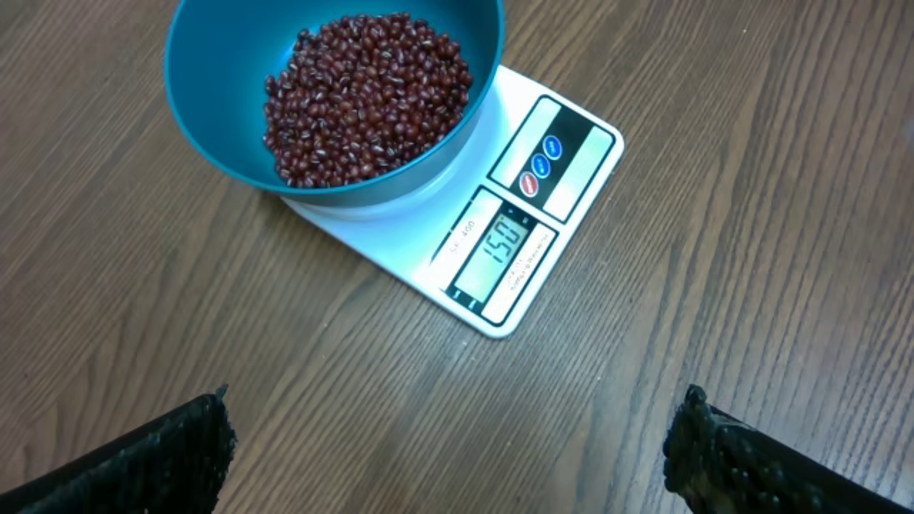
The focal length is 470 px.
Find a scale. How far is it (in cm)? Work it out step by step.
Pixel: (467, 237)
Opposite edges: (394, 275), (517, 74)
Span in pixels = √((517 - 394)² + (275 - 74)²) = 236 px
True span ≈ 15.1 cm
Depth = focal length × true span / span in pixels = 470 × 15.1 / 236 = 30.1 cm
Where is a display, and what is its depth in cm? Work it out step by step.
Pixel: (503, 240)
Opposite edges: (468, 293), (513, 222)
Span in pixels = √((513 - 468)² + (293 - 222)²) = 84 px
True span ≈ 5.0 cm
Depth = focal length × true span / span in pixels = 470 × 5.0 / 84 = 28.0 cm
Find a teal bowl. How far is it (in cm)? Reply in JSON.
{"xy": [233, 34], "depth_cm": 26.1}
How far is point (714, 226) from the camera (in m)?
0.283
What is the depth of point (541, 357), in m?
0.273
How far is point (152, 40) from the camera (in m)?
0.365
